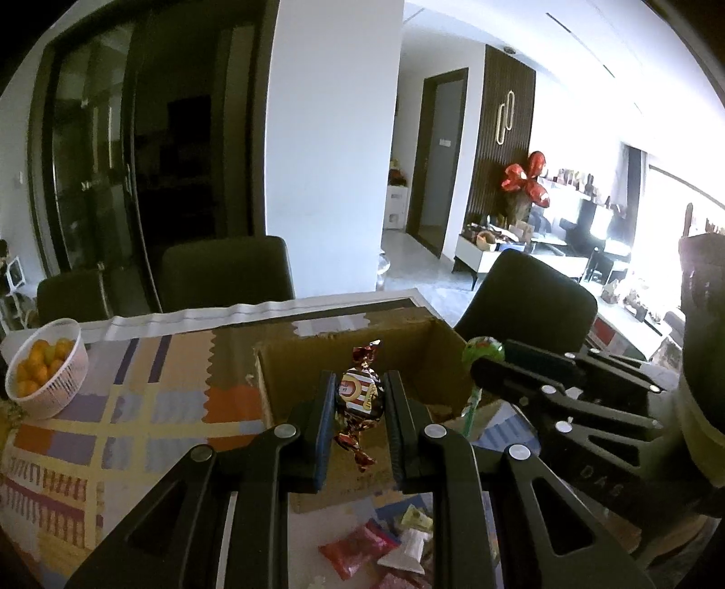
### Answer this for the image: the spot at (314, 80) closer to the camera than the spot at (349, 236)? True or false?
True

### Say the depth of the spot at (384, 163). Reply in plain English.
That's 1.25 m.

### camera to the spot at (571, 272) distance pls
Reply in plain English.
2.58 m.

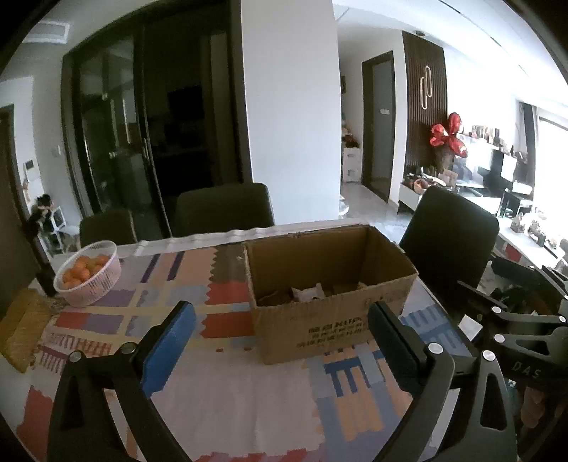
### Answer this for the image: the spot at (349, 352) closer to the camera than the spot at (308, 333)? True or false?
False

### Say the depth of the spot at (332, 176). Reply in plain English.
That's 1.44 m.

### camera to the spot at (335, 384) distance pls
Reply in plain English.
0.28 m.

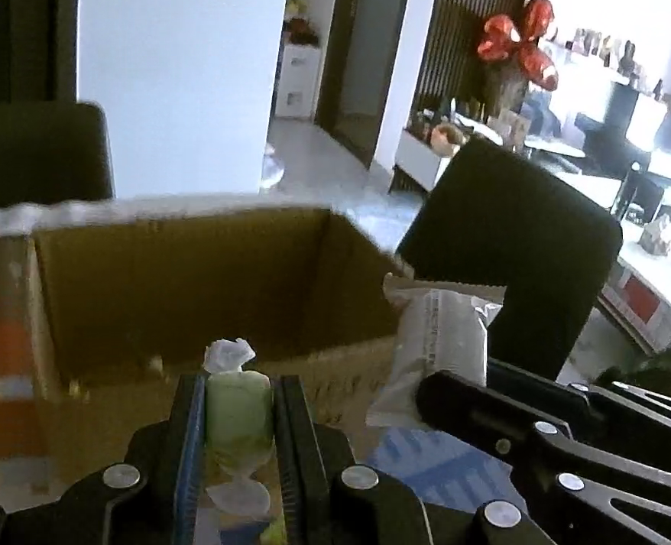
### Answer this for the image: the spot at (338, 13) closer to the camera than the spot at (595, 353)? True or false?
False

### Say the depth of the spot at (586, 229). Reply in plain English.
That's 0.70 m.

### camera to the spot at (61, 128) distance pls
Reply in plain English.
0.63 m.

